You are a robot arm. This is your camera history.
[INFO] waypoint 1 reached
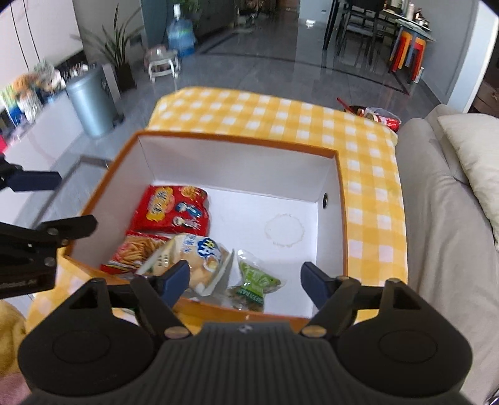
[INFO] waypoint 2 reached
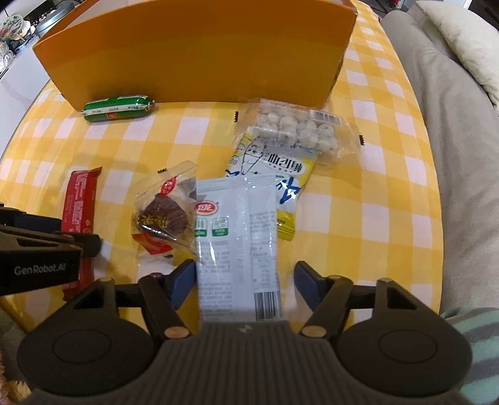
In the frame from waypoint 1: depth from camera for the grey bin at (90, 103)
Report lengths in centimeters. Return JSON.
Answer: {"answer_cm": 99.8}
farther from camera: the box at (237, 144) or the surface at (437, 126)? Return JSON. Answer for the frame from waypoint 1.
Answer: {"answer": "surface at (437, 126)"}
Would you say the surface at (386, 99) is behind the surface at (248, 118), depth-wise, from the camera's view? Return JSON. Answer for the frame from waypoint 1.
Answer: {"answer": true}
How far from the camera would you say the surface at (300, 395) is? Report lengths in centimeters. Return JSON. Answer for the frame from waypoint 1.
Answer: {"answer_cm": 3.3}
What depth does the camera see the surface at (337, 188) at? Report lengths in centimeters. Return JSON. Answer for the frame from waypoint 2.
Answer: {"answer_cm": 18.3}
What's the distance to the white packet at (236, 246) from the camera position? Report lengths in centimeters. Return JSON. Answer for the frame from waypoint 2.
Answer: {"answer_cm": 15.4}
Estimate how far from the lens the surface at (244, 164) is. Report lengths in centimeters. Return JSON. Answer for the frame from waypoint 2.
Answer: {"answer_cm": 17.5}
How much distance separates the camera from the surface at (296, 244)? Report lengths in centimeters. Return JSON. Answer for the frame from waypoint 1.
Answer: {"answer_cm": 33.7}
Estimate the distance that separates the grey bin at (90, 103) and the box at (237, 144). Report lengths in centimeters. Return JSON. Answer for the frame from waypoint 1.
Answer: {"answer_cm": 122.1}
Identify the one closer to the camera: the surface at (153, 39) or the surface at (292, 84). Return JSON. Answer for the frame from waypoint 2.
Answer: {"answer": "surface at (153, 39)"}
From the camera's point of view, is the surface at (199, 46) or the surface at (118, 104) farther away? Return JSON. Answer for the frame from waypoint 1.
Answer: {"answer": "surface at (199, 46)"}
